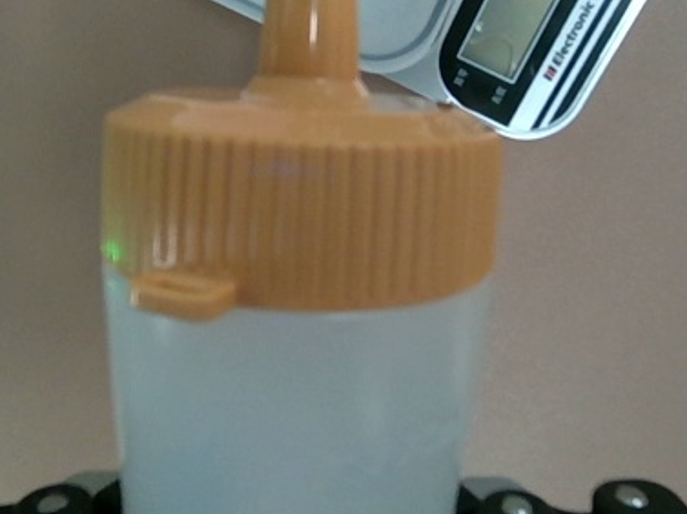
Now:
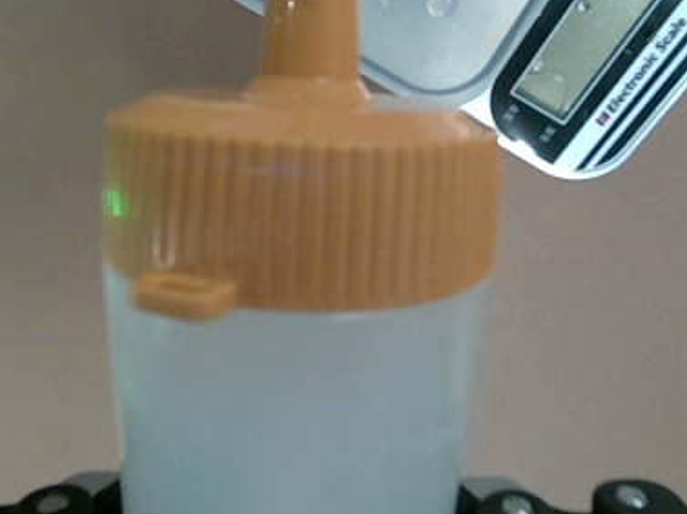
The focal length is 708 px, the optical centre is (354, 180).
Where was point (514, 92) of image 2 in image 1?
[461, 55]
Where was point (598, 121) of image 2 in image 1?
[546, 76]
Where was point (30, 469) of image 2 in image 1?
out of view
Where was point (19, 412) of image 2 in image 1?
[11, 461]
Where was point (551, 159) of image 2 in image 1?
[505, 120]
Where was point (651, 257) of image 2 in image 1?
[623, 222]
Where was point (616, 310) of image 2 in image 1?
[597, 283]
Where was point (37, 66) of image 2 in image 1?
[12, 90]
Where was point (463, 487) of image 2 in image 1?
on the gripper
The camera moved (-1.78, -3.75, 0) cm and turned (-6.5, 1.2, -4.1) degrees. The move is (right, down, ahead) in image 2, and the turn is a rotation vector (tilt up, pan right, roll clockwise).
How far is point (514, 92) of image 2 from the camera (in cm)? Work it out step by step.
In image 1: (461, 55)
Lens distortion: small
Corrected for the turn = (461, 55) rotated by (6.5, -1.2, 4.1) degrees = (460, -22)
Disparity in y = -22 − 92 = -114 px
Pixels from centre = -22 − 180 = -202 px
Depth = (focal length × move down − pixels from centre × move ahead) / disparity = (708 × (-3.75) − (-202) × 0) / (-114) = (-2655 − 0) / (-114) = -2655 / (-114) = 23.3 cm
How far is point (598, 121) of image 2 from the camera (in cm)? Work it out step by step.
In image 1: (546, 76)
Lens distortion: small
Corrected for the turn = (546, 76) rotated by (6.5, -1.2, 4.1) degrees = (544, 7)
Disparity in y = 7 − 121 = -114 px
Pixels from centre = 7 − 180 = -173 px
Depth = (focal length × move down − pixels from centre × move ahead) / disparity = (708 × (-3.75) − (-173) × 0) / (-114) = (-2655 − 0) / (-114) = -2655 / (-114) = 23.3 cm
